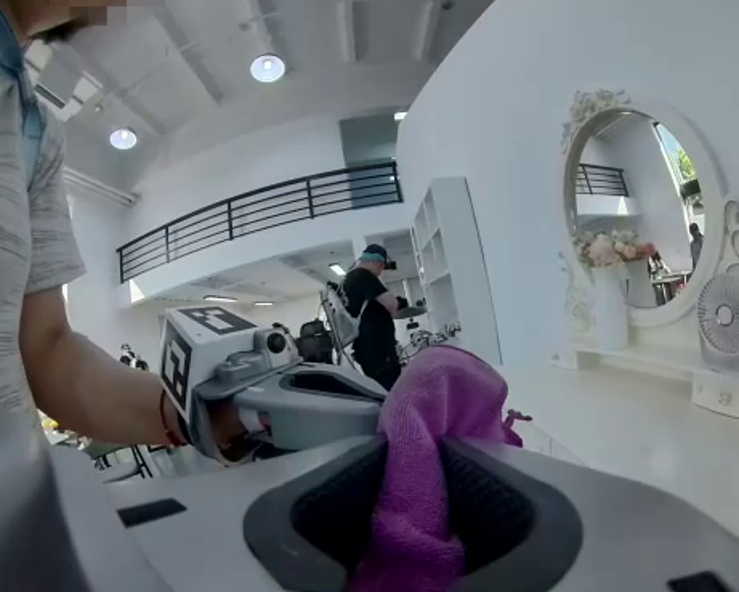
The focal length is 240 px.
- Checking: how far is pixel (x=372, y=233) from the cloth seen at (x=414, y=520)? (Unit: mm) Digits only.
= 3911
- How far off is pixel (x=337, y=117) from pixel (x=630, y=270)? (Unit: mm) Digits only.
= 4993
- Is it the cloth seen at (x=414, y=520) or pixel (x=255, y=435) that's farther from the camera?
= pixel (x=255, y=435)
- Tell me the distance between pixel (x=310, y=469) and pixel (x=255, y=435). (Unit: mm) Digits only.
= 117
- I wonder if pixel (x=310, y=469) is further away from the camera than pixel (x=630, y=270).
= No.
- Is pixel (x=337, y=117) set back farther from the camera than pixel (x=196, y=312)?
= Yes.
